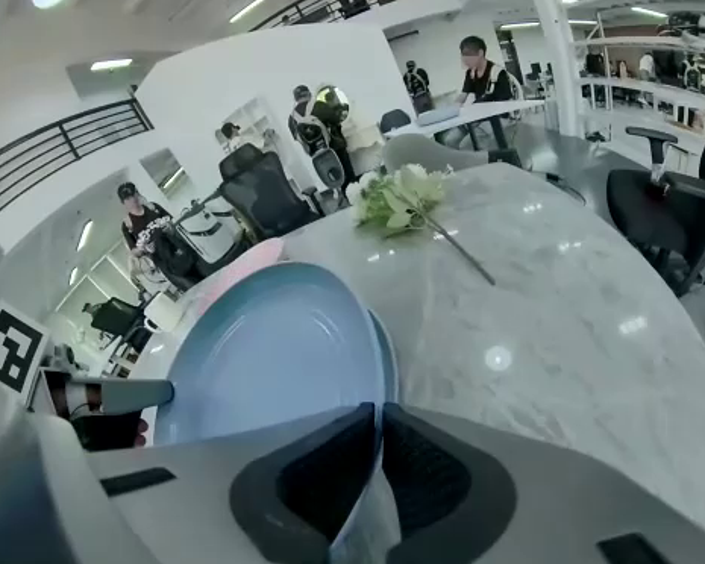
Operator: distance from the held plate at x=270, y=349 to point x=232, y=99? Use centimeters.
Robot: 413.7
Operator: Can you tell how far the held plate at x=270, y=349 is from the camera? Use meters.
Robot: 0.175
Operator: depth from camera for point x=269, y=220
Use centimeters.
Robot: 176.2
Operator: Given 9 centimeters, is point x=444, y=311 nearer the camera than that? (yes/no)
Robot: No
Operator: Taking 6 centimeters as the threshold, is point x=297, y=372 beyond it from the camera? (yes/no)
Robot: Yes
